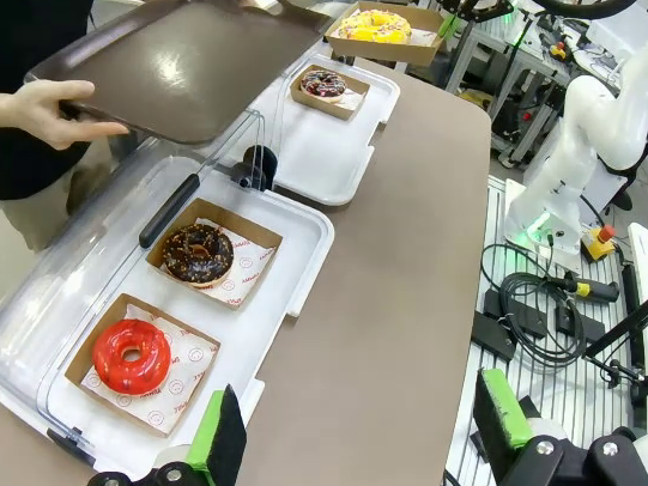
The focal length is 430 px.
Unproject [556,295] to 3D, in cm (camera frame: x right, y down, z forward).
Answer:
(52.6, 11.4, 88.5)

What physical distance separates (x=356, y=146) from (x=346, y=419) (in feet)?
1.633

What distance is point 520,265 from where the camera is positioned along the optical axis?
93.4cm

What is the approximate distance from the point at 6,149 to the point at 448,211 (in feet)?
2.490

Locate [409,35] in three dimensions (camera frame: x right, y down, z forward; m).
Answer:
(0.112, -0.273, 0.520)

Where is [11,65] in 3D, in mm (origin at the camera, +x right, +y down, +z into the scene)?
(-427, -250, 452)

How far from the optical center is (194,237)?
568mm

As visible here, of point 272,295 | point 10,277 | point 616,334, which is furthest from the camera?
point 10,277

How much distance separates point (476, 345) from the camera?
30.33 inches

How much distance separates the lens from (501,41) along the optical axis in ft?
6.463

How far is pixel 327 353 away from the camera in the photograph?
543 millimetres

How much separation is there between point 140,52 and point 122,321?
35.2cm

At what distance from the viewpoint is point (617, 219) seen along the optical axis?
94.09 inches

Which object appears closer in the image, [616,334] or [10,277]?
[616,334]

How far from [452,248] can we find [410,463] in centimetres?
36.5

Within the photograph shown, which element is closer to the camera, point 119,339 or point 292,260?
point 119,339

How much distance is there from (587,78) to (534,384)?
0.673m

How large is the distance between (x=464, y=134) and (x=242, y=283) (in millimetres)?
638

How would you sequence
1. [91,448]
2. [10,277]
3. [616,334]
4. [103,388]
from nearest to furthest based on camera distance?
1. [91,448]
2. [103,388]
3. [616,334]
4. [10,277]

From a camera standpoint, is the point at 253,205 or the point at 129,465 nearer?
the point at 129,465

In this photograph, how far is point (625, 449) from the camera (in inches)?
3.13

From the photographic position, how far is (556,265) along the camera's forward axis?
0.944 meters

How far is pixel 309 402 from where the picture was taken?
0.499 m
